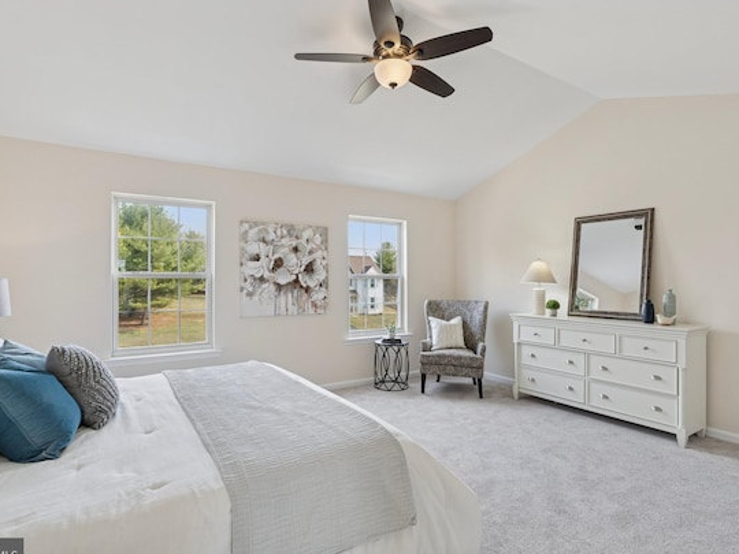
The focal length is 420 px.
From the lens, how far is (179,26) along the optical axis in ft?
8.26

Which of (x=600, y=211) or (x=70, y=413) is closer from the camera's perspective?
(x=70, y=413)

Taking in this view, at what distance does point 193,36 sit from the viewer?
8.51 ft

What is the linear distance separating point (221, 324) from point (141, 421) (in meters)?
2.23

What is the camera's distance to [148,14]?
2.40 meters

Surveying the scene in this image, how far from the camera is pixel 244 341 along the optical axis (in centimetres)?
415

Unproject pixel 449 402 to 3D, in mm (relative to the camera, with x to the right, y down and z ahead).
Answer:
(809, 1274, 4222)

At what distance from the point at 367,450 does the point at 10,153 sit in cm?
356

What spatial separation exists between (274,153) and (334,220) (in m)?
1.06

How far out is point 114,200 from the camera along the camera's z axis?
363 cm

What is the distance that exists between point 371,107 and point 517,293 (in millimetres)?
2760

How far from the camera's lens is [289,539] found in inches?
52.4

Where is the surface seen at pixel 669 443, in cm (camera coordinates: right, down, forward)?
(232, 129, 323)

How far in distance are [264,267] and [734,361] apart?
415 cm

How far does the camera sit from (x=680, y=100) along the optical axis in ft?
11.8

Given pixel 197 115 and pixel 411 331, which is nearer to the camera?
pixel 197 115

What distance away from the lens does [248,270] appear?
13.7ft

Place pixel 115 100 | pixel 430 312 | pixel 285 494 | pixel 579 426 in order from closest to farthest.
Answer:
pixel 285 494, pixel 115 100, pixel 579 426, pixel 430 312

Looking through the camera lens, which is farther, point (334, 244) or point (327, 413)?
point (334, 244)

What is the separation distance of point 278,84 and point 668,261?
3.62 m

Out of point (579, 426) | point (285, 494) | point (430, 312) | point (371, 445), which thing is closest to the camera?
point (285, 494)

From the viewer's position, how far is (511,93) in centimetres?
367

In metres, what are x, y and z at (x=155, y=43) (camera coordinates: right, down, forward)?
(-1.34, -1.46, 2.60)
